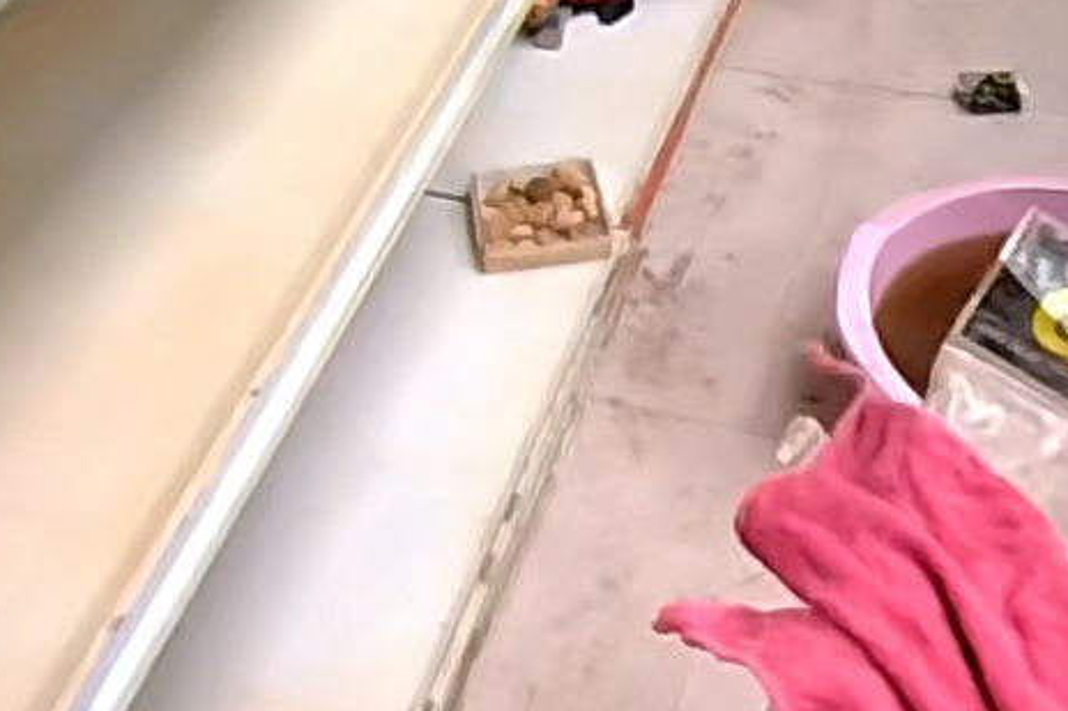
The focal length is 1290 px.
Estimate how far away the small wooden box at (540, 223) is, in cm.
137.1
